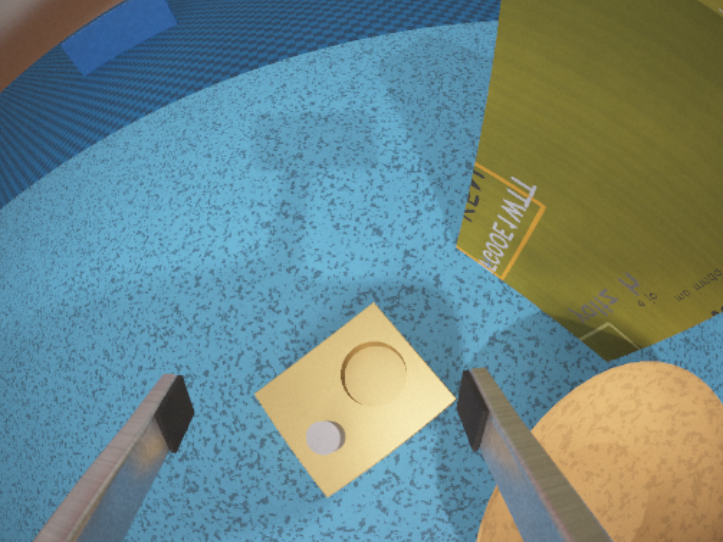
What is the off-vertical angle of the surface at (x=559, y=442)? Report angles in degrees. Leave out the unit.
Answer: 45
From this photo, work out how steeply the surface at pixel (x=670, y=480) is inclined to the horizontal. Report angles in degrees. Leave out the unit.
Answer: 44
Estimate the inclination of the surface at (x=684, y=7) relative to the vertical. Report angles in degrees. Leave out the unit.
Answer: 0
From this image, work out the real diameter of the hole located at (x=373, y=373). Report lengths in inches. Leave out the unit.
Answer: 1.1
